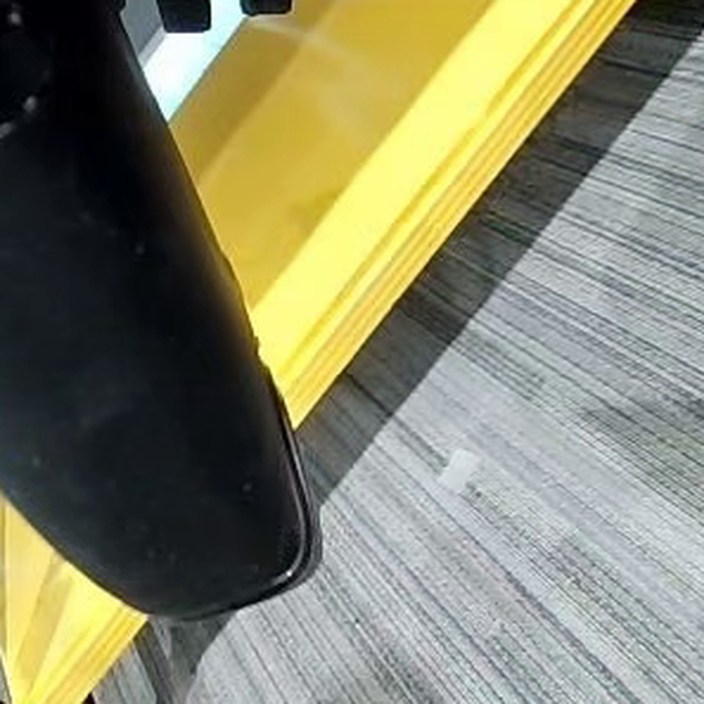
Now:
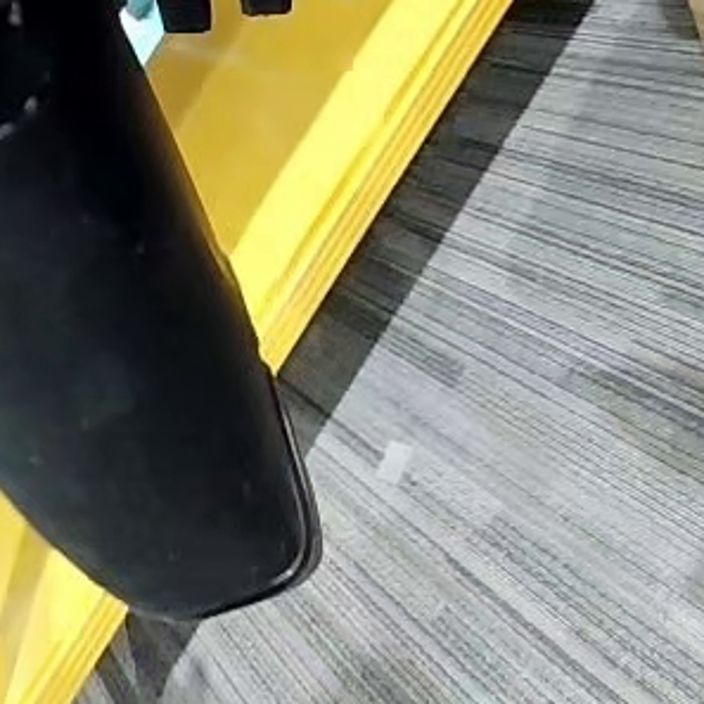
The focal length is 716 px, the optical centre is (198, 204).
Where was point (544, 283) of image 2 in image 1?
[642, 300]
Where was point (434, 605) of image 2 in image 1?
[490, 623]
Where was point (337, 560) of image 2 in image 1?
[389, 564]
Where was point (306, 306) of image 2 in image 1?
[381, 304]
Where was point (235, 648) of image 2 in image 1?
[274, 636]
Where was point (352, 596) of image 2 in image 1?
[401, 601]
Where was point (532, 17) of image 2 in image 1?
[655, 15]
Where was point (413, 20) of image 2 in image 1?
[528, 8]
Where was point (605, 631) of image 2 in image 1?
[676, 674]
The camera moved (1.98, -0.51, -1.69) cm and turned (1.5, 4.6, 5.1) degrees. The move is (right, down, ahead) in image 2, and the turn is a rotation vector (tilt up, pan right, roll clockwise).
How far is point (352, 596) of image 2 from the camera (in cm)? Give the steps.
In image 1: (401, 601)
Lens distortion: small
With the camera's turn undone = (401, 601) rotated by (-1.5, -4.6, -5.1) degrees = (377, 600)
Disparity in x = 377 - 352 = 25 px
Pixels from centre = 377 - 198 = 179 px
Depth = (focal length * move right - pixels from centre * move ahead) / disparity = (716 * 1.98 - 179 * (-1.69)) / 25 = (1417.68 - (-302.51)) / 25 = 1720.19 / 25 = 68.8 cm
